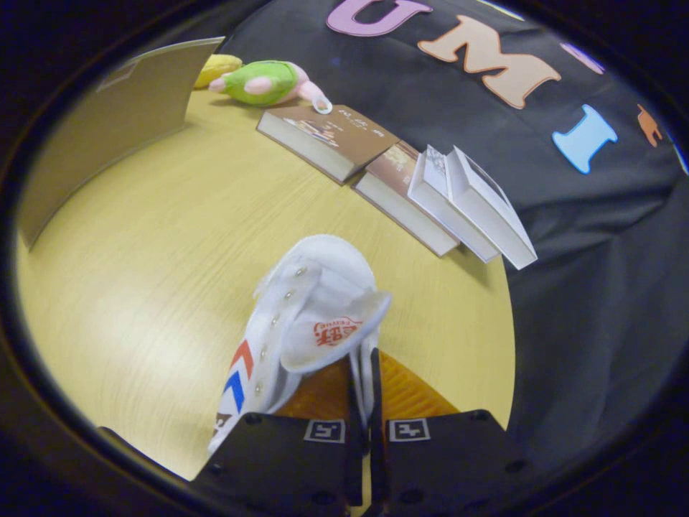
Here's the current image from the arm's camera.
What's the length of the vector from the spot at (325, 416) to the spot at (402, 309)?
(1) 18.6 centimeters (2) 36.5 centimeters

1

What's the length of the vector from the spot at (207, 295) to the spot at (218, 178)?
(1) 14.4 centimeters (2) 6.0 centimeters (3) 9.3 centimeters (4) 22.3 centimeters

1

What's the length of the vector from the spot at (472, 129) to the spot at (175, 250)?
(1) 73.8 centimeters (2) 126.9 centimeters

1

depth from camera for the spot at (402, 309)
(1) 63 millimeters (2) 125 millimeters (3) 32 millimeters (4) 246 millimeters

4

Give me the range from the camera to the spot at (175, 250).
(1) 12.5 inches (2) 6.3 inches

2

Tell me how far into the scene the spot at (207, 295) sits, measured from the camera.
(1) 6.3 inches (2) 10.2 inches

1

